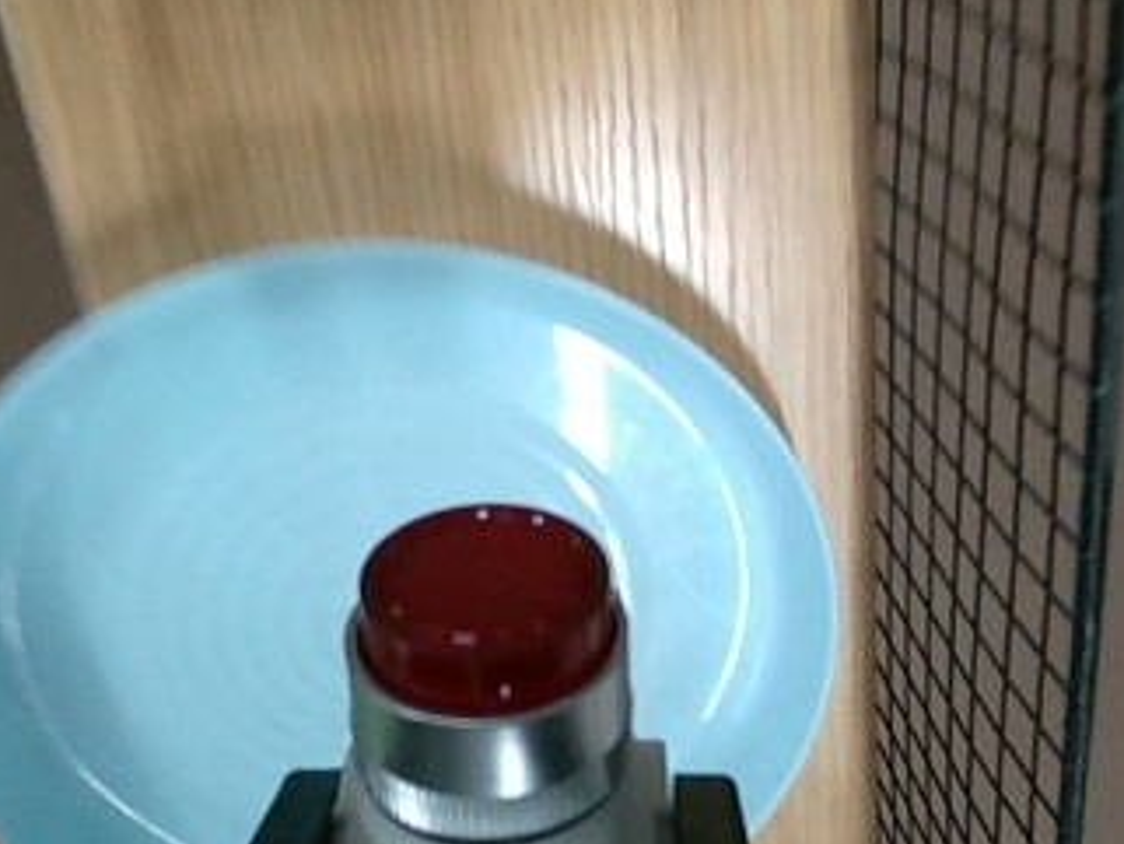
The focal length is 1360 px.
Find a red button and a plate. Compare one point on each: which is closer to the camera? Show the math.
Red button: at (491, 614), depth ~ 11.9 cm
Plate: at (155, 513), depth ~ 27.3 cm
Comparison: 11.9 < 27.3
Closer: red button
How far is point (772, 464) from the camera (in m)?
0.267
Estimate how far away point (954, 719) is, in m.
0.306
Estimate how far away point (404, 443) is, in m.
0.272
